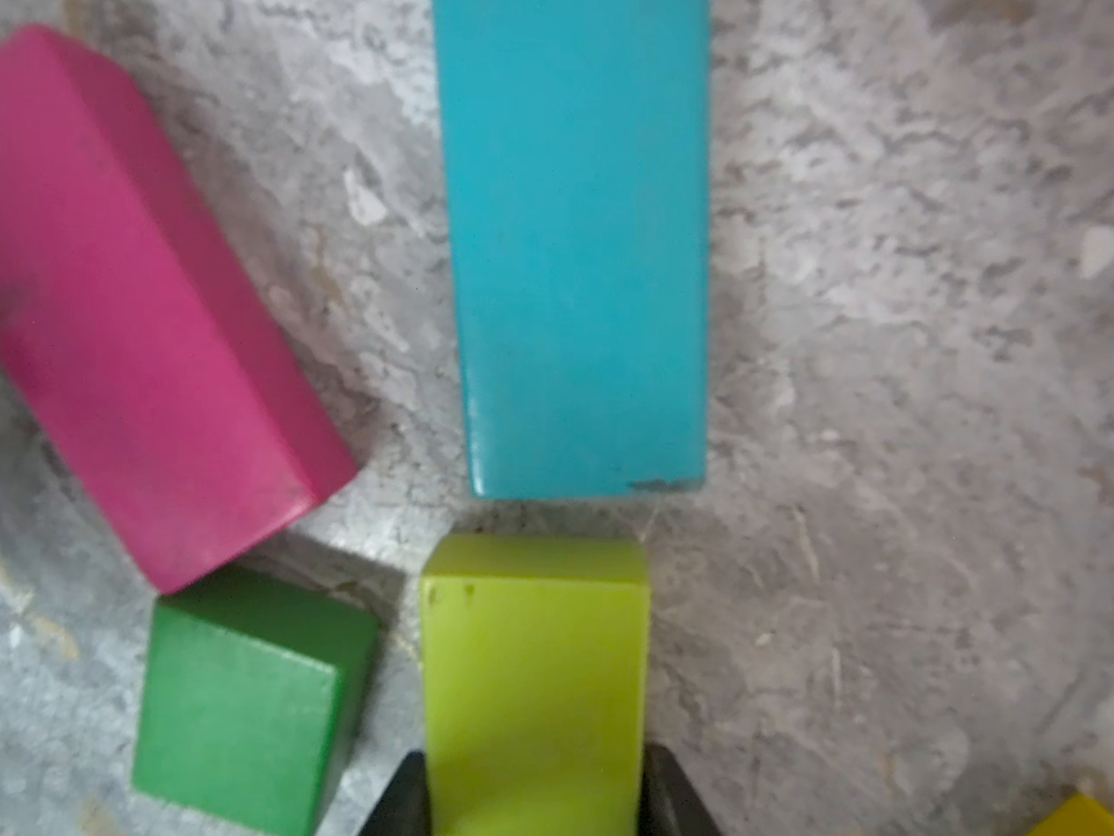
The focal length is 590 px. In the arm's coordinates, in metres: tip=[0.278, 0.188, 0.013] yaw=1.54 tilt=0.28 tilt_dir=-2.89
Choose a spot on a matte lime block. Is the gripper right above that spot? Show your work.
Matte lime block: at (535, 650)
Spot straight below the gripper: (546, 786)
Gap right in the picture ≈ -0.001 m
Gap up in the picture ≈ 0.030 m
Picture right, in the arm's axes = (cos(yaw), sin(yaw)) = (cos(1.54), sin(1.54)) = (0.031, 1.000)
Picture up, in the arm's axes = (-sin(yaw), cos(yaw)) = (-1.000, 0.031)
Move = gap right × picture right + gap up × picture up = -0.001 × (0.031, 1.000) + 0.030 × (-1.000, 0.031) = (-0.030, 0.000) m
Goal = tip + move = (0.278, 0.188) + (-0.030, 0.000) = (0.248, 0.188) m
Length of the move = √((-0.030)² + 0.000²) = 0.030 m
Lined up (within 0.02 m)? 0.030 ≥ 0.02, so no
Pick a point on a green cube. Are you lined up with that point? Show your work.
Green cube: at (243, 707)
Spot straight below the gripper: (546, 786)
Gap right in the picture ≈ -0.043 m
Gap up in the picture ≈ 0.018 m
Picture right, in the arm's axes = (cos(yaw), sin(yaw)) = (cos(1.54), sin(1.54)) = (0.031, 1.000)
Picture up, in the arm's axes = (-sin(yaw), cos(yaw)) = (-1.000, 0.031)
Move = gap right × picture right + gap up × picture up = -0.043 × (0.031, 1.000) + 0.018 × (-1.000, 0.031) = (-0.019, -0.042) m
Goal = tip + move = (0.278, 0.188) + (-0.019, -0.042) = (0.259, 0.146) m
Length of the move = √((-0.019)² + (-0.042)²) = 0.046 m
Lined up (within 0.02 m)? 0.046 ≥ 0.02, so no
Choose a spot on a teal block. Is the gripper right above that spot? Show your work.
Teal block: at (580, 203)
Spot straight below the gripper: (546, 786)
Gap right in the picture ≈ 0.004 m
Gap up in the picture ≈ 0.080 m
Picture right, in the arm's axes = (cos(yaw), sin(yaw)) = (cos(1.54), sin(1.54)) = (0.031, 1.000)
Picture up, in the arm's axes = (-sin(yaw), cos(yaw)) = (-1.000, 0.031)
Move = gap right × picture right + gap up × picture up = 0.004 × (0.031, 1.000) + 0.080 × (-1.000, 0.031) = (-0.080, 0.006) m
Goal = tip + move = (0.278, 0.188) + (-0.080, 0.006) = (0.198, 0.194) m
Length of the move = √((-0.080)² + 0.006²) = 0.080 m
Lined up (within 0.02 m)? 0.080 ≥ 0.02, so no
